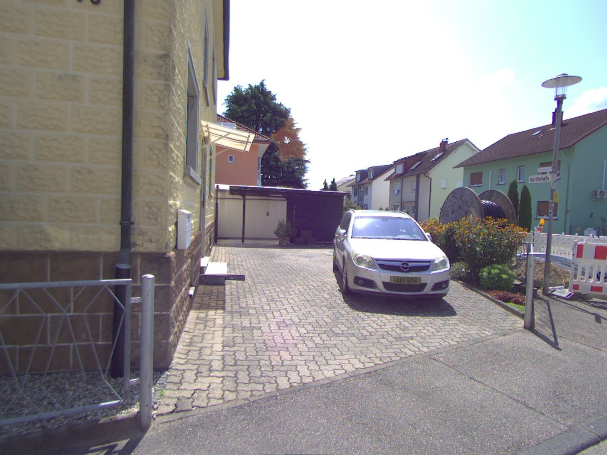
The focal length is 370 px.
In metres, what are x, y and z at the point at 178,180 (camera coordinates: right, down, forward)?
(-1.45, -0.52, 4.32)

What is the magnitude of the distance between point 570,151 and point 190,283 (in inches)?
1114

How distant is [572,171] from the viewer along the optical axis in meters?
25.4

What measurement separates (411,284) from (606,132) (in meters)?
28.6

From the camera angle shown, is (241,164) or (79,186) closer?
(79,186)

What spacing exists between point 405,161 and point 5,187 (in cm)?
5083

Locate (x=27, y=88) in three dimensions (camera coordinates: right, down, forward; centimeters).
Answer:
(-216, -104, 292)

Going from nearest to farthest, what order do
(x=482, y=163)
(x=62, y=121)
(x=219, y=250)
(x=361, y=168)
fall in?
(x=62, y=121), (x=219, y=250), (x=482, y=163), (x=361, y=168)

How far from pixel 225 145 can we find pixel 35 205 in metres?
5.64

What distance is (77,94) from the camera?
9.84ft

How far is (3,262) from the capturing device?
2890 mm

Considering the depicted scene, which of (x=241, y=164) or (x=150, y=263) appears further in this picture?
(x=241, y=164)

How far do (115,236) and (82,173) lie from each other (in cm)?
56

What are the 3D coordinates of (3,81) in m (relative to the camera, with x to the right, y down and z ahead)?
(-2.33, -1.09, 2.90)

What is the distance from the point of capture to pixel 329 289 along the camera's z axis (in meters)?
6.58

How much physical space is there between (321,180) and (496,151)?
41630 mm

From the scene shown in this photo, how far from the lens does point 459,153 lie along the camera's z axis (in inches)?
1748

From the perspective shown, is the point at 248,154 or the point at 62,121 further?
the point at 248,154

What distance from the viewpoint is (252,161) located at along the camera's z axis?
30787 millimetres

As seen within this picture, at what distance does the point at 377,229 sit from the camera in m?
9.14

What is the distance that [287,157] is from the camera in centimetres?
5021

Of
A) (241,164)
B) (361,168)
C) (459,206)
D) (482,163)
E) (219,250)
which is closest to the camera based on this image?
(219,250)

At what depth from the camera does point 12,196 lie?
295 cm
